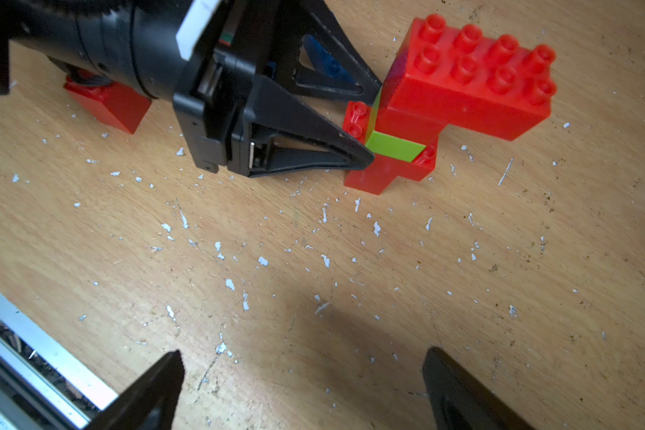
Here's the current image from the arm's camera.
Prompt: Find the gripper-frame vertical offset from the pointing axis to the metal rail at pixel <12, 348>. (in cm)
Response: 7.8 cm down

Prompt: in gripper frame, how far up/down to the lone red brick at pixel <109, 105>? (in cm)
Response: 7.6 cm up

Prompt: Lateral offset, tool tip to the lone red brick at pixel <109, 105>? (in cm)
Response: 14.1 cm to the left

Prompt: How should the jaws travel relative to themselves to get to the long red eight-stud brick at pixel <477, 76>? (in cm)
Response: 7.6 cm to the right, 9.1 cm up and 6.0 cm forward

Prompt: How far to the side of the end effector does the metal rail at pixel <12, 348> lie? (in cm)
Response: 21.8 cm to the left

